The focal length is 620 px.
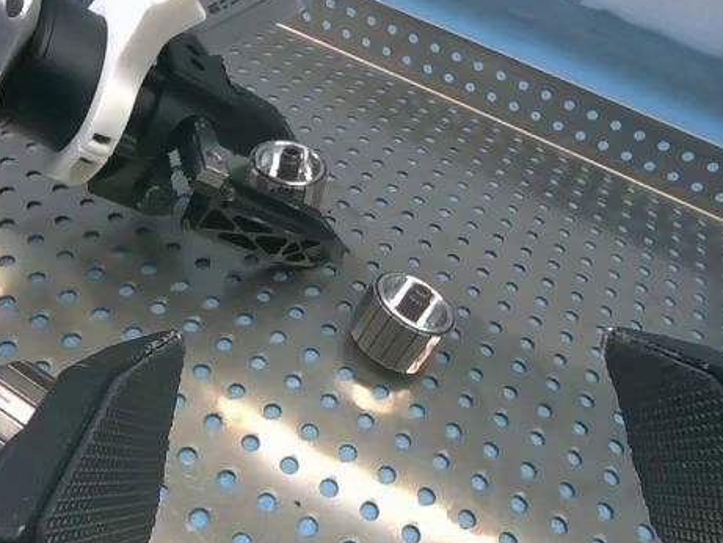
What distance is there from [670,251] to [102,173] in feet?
1.025

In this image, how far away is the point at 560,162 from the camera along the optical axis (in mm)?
405

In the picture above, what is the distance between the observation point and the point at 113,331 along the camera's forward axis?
0.228m

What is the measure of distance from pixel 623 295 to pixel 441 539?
0.585 feet

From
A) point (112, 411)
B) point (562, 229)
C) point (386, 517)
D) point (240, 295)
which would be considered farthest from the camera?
point (562, 229)

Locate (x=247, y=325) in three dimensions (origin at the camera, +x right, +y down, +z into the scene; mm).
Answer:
(-46, 22, 247)

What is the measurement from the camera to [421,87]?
427mm

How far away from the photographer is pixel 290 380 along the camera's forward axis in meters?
0.237

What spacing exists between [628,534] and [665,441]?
17.3 centimetres

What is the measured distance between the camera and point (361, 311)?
0.249 meters

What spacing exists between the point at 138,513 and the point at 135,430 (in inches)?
0.45

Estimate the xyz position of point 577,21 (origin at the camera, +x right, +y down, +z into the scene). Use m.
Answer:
(0.192, -0.224, 0.564)

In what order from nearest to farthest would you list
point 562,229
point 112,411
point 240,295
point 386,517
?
point 112,411, point 386,517, point 240,295, point 562,229

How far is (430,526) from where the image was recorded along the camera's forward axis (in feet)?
0.693

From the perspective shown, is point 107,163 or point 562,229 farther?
point 562,229

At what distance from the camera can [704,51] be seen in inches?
22.57

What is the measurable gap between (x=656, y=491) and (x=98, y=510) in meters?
0.074

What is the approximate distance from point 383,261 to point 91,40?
0.159 meters

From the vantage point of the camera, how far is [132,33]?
17.9 centimetres

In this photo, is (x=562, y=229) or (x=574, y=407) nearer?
(x=574, y=407)

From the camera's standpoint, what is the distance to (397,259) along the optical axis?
29.9 cm

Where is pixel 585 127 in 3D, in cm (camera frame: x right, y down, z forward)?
(14.3, -9.2, 40.4)

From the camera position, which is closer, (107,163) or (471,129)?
(107,163)
